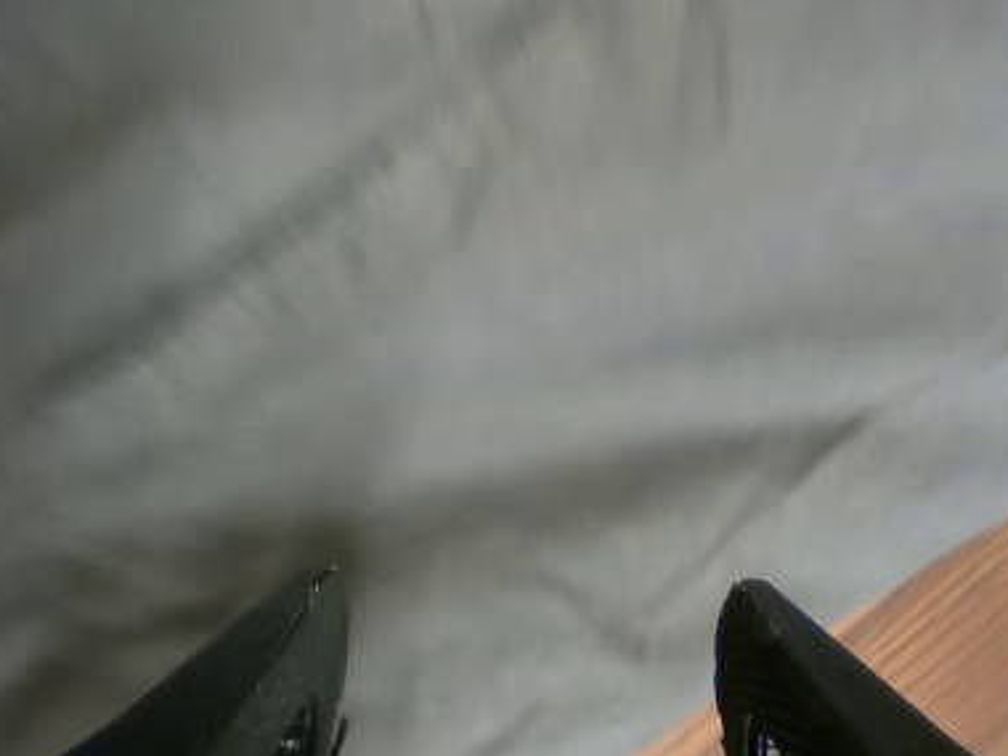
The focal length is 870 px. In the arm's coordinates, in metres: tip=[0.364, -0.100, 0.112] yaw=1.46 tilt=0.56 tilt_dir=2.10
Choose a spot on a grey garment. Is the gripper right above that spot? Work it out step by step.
Grey garment: at (555, 224)
Going straight down, the gripper lands at: (301, 386)
Gap right in the picture ≈ 0.067 m
Gap up in the picture ≈ 0.039 m
Picture right, in the arm's axes = (cos(yaw), sin(yaw)) = (cos(1.46), sin(1.46)) = (0.111, 0.994)
Picture up, in the arm's axes = (-sin(yaw), cos(yaw)) = (-0.994, 0.111)
Move = gap right · picture right + gap up · picture up = 0.067 · (0.111, 0.994) + 0.039 · (-0.994, 0.111) = (-0.031, 0.071) m
New position = tip + move = (0.364, -0.100) + (-0.031, 0.071) = (0.333, -0.029) m
Length of the move = √((-0.031)² + 0.071²) = 0.077 m
Lined up (within 0.02 m)? 0.077 ≥ 0.02, so no
